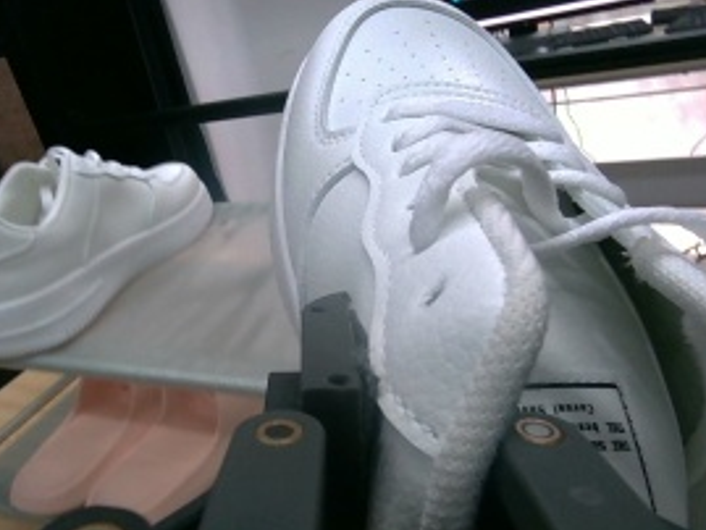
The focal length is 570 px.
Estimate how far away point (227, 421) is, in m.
0.50
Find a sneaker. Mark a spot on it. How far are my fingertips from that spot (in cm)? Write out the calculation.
Where the fingertips would meet: pixel (369, 339), depth ≈ 11.2 cm
Sneaker: pixel (87, 219), depth ≈ 39.7 cm
Ahead = object depth - fingertip depth = 39.7 - 11.2 = 28.5 cm
Right of the fingertips ≈ -17.3 cm
Down from the fingertips ≈ -6.7 cm
Distance = sqrt(ahead^2 + right^2 + down^2) = sqrt(28.5^2 + (-17.3)^2 + (-6.7)^2) = 34.0 cm
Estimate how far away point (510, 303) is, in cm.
7.5
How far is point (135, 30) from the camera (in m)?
1.34
